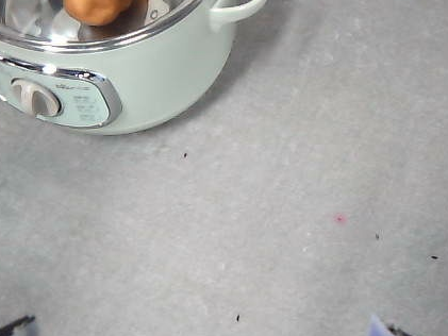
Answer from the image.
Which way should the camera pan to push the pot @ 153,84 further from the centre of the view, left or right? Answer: right
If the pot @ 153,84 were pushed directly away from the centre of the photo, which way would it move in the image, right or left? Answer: left
